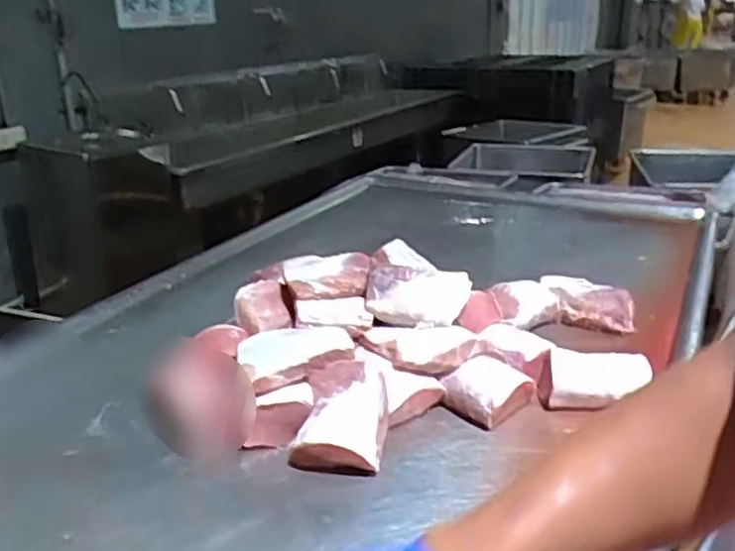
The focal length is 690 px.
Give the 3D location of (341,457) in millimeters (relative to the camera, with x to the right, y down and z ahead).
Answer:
(-35, 248, 933)

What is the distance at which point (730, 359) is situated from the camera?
0.39 meters

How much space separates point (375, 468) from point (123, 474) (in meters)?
0.35

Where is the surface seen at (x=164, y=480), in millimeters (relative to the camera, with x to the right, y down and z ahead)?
(-282, 284, 949)

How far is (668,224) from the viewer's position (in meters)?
1.93

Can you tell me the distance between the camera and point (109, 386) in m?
1.44

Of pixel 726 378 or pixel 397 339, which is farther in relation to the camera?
pixel 397 339

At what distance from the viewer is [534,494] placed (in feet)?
1.21

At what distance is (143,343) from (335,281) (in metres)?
0.49

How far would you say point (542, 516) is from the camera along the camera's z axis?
358 millimetres

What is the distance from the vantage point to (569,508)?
1.190 feet

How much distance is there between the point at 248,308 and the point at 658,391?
0.84 meters

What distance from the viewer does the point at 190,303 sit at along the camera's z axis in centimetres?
163.2

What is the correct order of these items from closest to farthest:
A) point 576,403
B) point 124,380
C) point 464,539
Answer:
point 464,539, point 576,403, point 124,380

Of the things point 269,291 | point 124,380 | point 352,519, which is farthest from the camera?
point 124,380

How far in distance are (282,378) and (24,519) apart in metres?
0.38

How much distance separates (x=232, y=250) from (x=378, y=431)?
1182 mm

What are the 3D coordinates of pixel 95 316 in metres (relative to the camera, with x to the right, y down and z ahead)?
(-0.578, 0.088, 1.458)

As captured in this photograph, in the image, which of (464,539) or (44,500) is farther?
(44,500)

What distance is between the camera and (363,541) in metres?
0.81

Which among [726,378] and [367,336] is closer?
[726,378]

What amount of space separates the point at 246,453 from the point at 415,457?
0.806 feet

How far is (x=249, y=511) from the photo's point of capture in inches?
34.66
